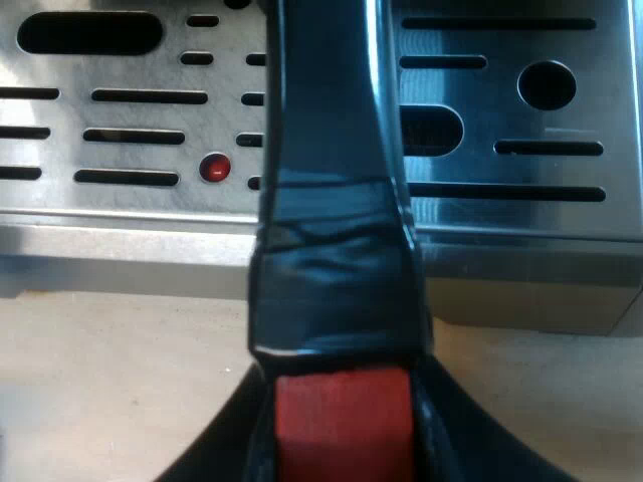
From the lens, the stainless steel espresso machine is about 218 millimetres away.
